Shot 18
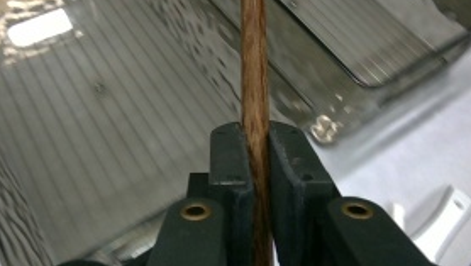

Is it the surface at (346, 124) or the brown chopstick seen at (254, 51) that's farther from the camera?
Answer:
the surface at (346, 124)
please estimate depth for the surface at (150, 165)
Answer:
24.4 centimetres
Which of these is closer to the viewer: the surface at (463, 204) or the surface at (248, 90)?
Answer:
the surface at (248, 90)
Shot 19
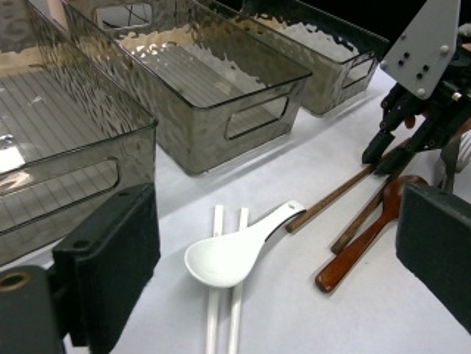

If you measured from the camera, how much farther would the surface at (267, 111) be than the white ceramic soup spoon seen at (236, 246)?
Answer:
15.8 centimetres
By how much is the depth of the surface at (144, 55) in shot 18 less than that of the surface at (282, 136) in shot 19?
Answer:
8.3 centimetres
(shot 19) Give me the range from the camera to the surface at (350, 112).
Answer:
43.8 centimetres
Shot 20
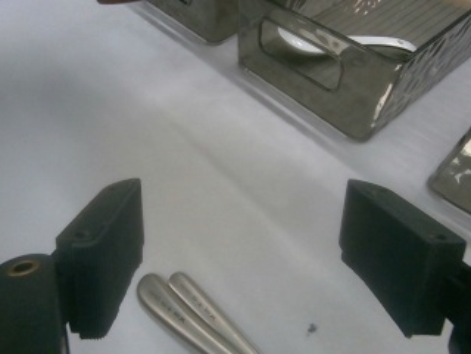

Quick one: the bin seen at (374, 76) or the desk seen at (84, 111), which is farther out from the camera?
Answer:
the desk
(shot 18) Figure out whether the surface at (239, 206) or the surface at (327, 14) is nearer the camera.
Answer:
the surface at (239, 206)
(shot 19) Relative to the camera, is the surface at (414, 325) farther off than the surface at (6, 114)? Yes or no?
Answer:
no
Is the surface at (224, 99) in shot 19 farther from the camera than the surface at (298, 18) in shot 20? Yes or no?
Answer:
yes
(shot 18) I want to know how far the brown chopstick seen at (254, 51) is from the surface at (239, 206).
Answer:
6.0 centimetres
